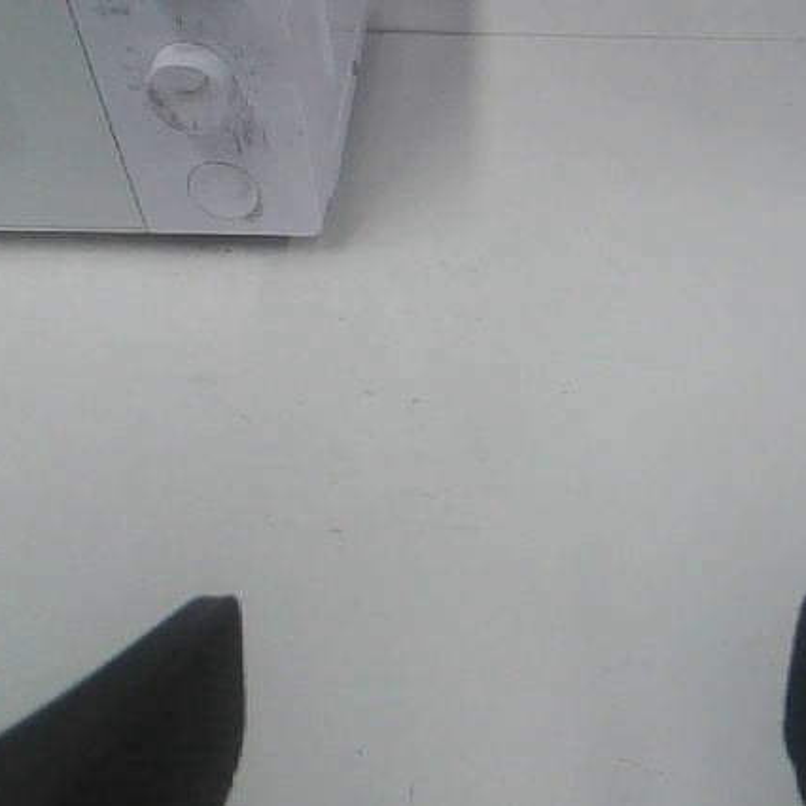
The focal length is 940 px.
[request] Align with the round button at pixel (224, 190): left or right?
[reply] Left
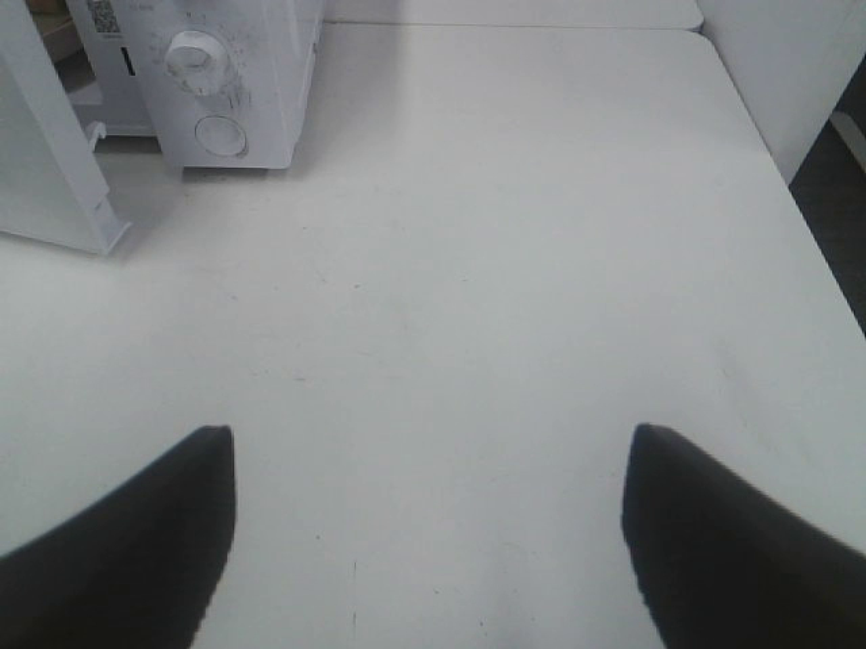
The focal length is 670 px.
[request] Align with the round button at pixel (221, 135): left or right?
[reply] Left
